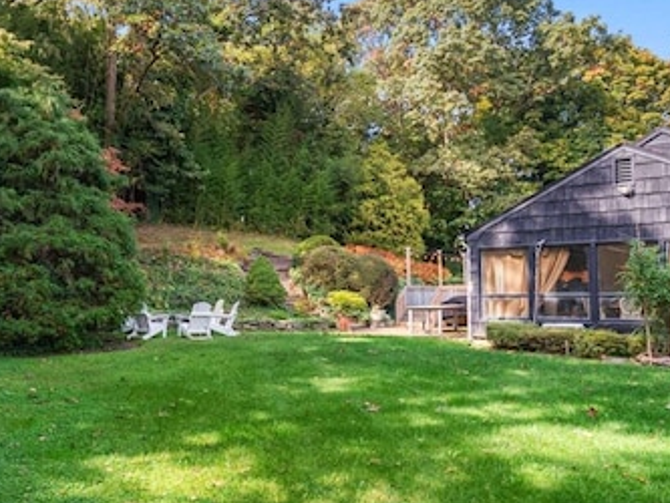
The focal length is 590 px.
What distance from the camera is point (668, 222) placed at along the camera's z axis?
12682mm

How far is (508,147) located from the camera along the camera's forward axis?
88.8 feet

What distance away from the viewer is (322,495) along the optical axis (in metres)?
3.64

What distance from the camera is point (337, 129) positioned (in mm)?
26297

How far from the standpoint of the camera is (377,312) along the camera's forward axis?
16.9 m

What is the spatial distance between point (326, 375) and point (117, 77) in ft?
50.8

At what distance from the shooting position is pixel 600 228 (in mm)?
13258

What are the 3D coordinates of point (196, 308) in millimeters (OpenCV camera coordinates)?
(-2943, 1213, 12179)

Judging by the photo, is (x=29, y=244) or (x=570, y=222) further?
(x=570, y=222)

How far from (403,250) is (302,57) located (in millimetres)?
8343

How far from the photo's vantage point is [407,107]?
91.3 feet

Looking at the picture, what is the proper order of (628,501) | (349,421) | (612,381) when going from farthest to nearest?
1. (612,381)
2. (349,421)
3. (628,501)

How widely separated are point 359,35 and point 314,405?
3078 centimetres

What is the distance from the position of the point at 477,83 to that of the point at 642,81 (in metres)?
8.27

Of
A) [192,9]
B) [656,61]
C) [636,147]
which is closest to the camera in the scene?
[636,147]

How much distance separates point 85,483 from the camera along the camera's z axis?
3579 mm

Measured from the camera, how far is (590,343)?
10765 millimetres

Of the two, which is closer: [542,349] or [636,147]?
[542,349]

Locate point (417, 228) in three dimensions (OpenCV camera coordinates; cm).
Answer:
(314, -89, 2462)

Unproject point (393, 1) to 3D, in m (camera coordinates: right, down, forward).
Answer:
(2.75, -12.65, 31.28)

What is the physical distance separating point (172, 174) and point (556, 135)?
58.4ft

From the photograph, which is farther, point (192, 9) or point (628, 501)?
point (192, 9)

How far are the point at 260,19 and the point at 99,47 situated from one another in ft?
17.6
